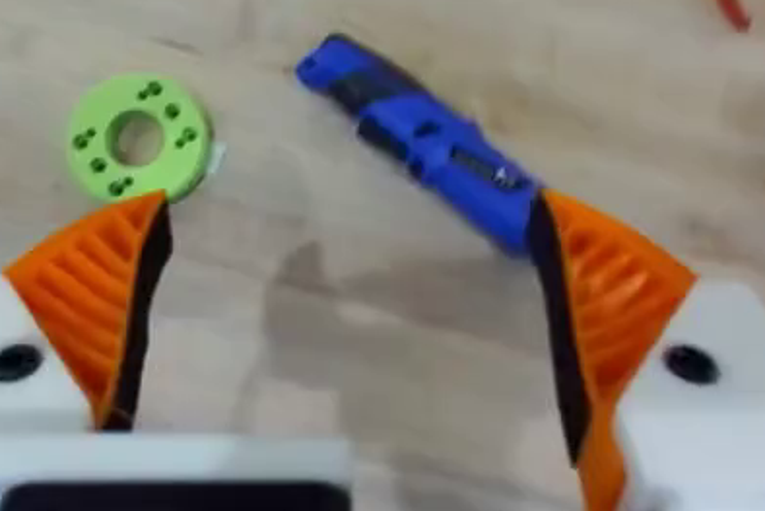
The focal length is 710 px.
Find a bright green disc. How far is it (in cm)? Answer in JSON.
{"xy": [136, 94], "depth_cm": 45.4}
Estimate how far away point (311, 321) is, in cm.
45.2
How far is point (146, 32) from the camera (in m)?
0.483
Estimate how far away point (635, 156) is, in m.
0.475
